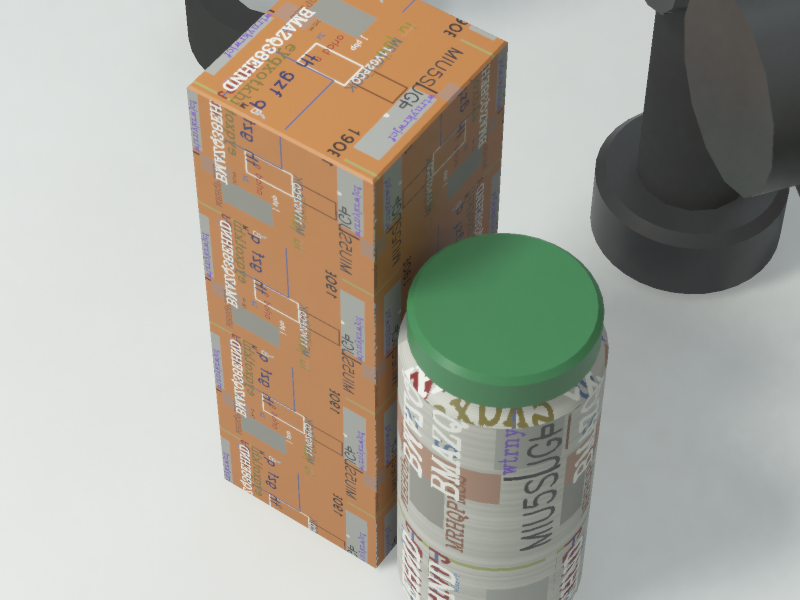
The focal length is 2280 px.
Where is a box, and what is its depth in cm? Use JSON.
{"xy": [334, 237], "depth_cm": 68.3}
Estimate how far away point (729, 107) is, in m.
0.590
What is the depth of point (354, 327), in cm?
71.1
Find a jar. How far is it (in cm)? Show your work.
Pixel: (498, 421)
Edge pixels: (398, 415), (600, 417)
Size in pixels = √((600 - 398)² + (417 - 415)²) = 202 px
Real size ≈ 6.4 cm
Depth = focal length · real size / size in pixels = 2280 · 6.4 / 202 = 72.2 cm
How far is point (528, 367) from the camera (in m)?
0.679
